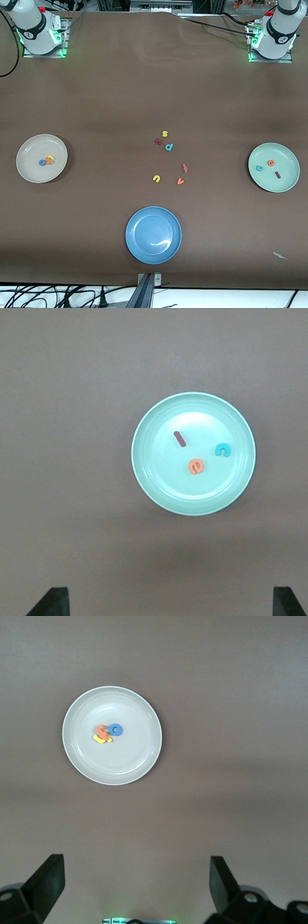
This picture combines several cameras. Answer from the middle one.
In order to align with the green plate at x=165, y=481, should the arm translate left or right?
left
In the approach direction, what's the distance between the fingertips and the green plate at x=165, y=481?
~40.7 centimeters
